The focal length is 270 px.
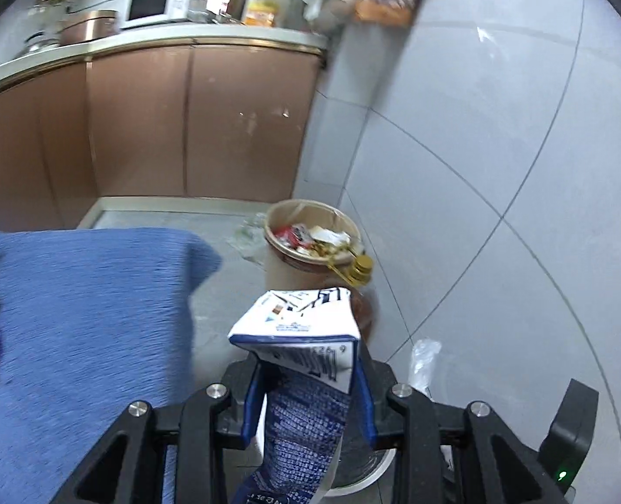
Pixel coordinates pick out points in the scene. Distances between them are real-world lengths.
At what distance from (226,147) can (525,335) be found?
3.394 ft

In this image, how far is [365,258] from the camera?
560mm

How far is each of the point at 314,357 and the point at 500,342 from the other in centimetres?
33.1

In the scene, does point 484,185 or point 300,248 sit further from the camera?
point 300,248

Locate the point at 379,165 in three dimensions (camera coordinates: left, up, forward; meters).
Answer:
(-0.185, 0.237, 0.678)

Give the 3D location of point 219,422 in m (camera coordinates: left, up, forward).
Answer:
(0.026, -0.049, 0.062)

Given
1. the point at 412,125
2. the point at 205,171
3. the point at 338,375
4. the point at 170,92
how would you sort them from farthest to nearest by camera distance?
the point at 205,171
the point at 170,92
the point at 412,125
the point at 338,375

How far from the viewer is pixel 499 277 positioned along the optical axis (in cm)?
29.9

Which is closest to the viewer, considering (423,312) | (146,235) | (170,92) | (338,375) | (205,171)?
(338,375)

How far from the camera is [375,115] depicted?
702 mm

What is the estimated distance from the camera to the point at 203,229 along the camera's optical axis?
3.445 ft

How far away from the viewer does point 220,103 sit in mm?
807

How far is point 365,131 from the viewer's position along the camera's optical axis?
768 mm

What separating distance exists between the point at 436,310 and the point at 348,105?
0.636m

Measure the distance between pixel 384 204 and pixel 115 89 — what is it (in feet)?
3.381

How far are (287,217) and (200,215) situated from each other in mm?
537

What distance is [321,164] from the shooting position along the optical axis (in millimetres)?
859

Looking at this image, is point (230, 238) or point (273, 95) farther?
point (230, 238)

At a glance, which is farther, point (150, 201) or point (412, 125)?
point (150, 201)

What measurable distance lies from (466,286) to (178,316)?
400 millimetres

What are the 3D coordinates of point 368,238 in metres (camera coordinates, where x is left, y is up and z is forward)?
(-0.159, 0.039, 0.718)

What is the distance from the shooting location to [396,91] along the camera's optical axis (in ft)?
1.911

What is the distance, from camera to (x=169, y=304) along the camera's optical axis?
250 mm
